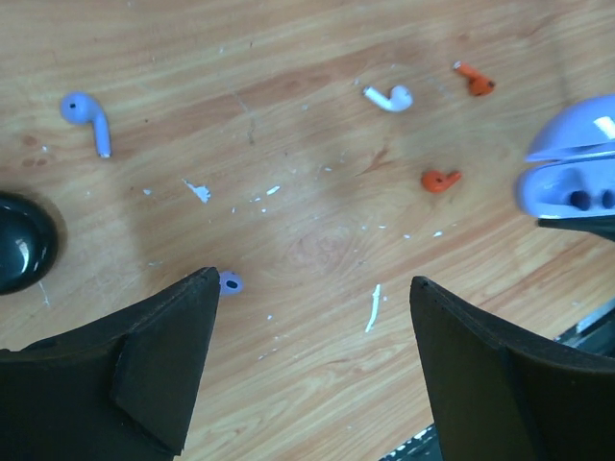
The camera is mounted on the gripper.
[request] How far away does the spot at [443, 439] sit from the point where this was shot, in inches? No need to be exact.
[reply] Roughly 4 in.
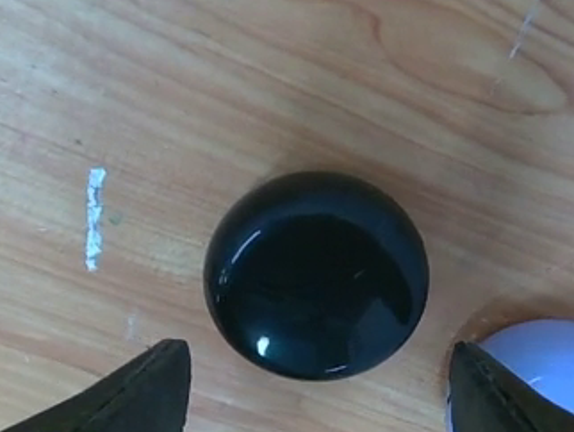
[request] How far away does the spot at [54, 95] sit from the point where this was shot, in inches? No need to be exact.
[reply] Roughly 6 in.
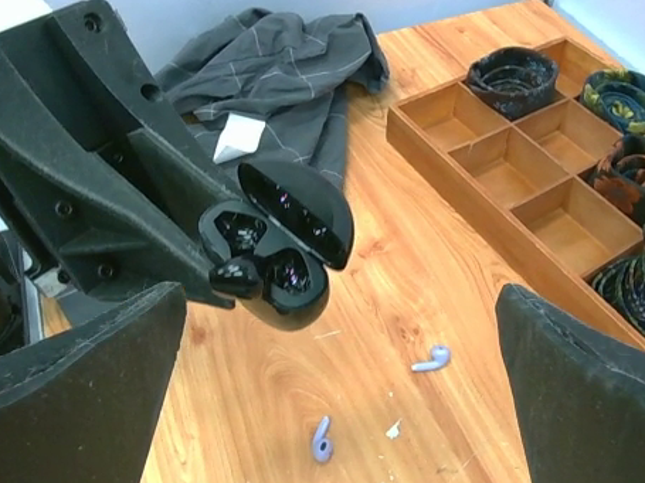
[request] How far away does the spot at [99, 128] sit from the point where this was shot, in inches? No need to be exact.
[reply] Roughly 8 in.
